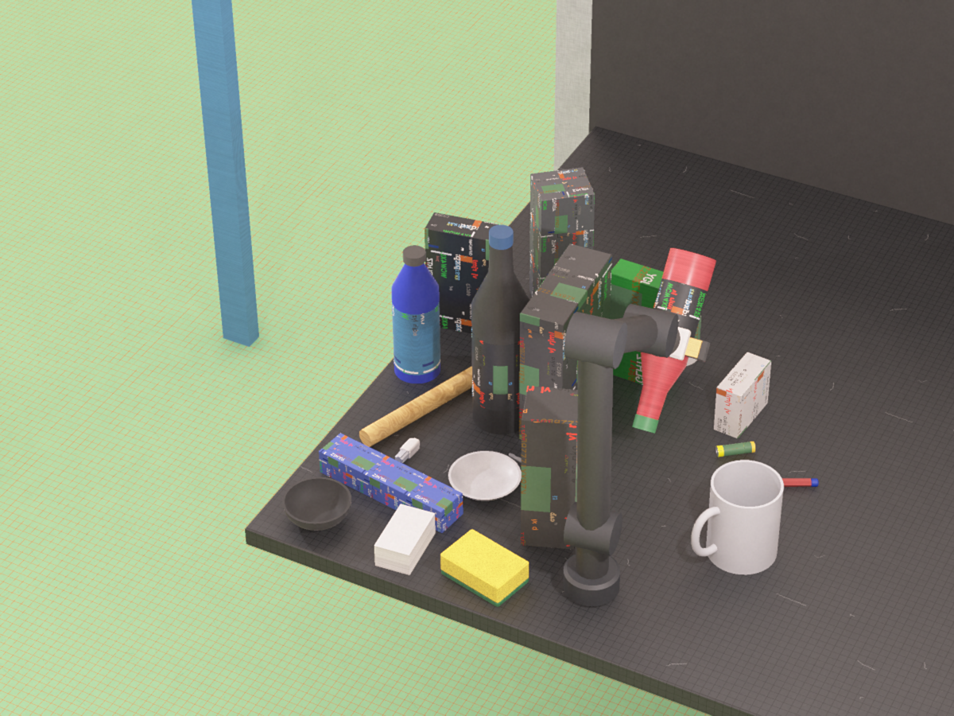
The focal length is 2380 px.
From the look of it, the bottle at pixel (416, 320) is 3.14 metres from the camera.
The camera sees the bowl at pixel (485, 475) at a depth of 3.06 metres.
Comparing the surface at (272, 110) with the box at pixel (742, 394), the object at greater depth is the surface at (272, 110).
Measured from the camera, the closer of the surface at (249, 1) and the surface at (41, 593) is the surface at (41, 593).
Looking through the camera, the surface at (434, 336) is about 3.17 metres away.
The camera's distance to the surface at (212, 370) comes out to 4.56 metres.
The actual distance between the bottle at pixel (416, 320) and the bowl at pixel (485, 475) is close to 0.24 metres.
